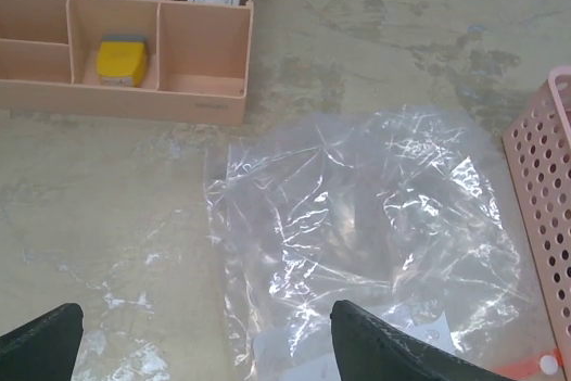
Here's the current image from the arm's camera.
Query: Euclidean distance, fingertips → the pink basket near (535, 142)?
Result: 0.387 meters.
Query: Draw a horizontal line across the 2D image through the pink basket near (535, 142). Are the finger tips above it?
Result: No.
